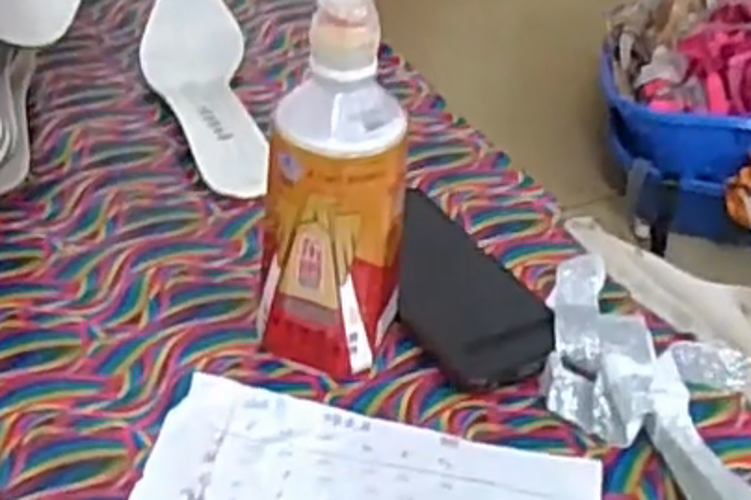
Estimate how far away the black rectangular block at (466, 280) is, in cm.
60.6
